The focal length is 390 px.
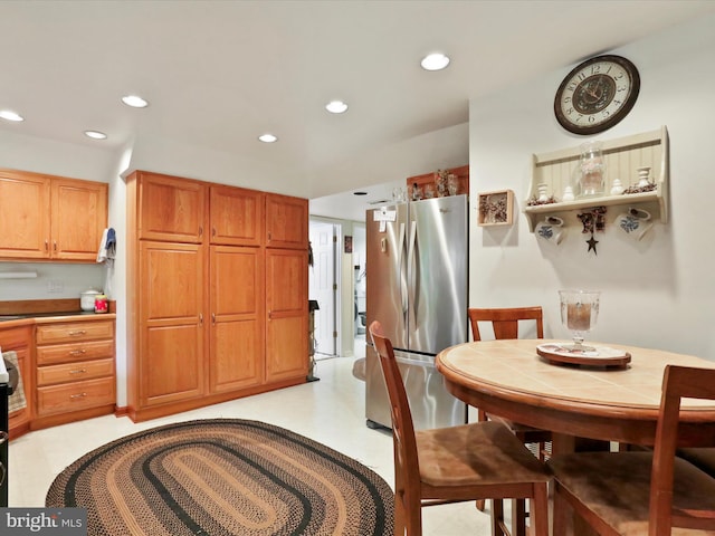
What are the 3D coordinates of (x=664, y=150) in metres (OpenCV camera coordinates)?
(1.46, -0.56, 1.86)

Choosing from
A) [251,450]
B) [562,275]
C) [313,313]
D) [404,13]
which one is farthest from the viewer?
[313,313]

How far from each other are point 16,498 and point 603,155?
362 cm

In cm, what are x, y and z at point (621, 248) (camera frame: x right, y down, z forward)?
(137, -10, 203)

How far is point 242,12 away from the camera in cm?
174

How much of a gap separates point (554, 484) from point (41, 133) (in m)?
4.21

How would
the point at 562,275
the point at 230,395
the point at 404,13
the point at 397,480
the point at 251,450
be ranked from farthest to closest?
the point at 230,395
the point at 251,450
the point at 562,275
the point at 404,13
the point at 397,480

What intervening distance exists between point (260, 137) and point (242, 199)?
0.74 meters

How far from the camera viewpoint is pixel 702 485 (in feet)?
3.54

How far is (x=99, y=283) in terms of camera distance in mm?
3885

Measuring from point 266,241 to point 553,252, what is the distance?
2.77 m

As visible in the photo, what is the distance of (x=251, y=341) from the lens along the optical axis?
3965 millimetres

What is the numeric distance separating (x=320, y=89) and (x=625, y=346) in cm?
222

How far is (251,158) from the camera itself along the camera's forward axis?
156 inches

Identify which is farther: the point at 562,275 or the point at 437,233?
the point at 437,233

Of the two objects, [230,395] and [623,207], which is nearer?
[623,207]

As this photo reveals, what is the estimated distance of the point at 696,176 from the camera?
182cm

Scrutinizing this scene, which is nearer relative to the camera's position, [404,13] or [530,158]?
[404,13]

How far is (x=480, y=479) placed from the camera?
1218 millimetres

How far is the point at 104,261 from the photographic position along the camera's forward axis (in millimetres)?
3727

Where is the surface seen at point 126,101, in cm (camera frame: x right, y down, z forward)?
(-154, -111, 261)

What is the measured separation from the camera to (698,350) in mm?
1803

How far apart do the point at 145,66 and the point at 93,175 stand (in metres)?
1.99
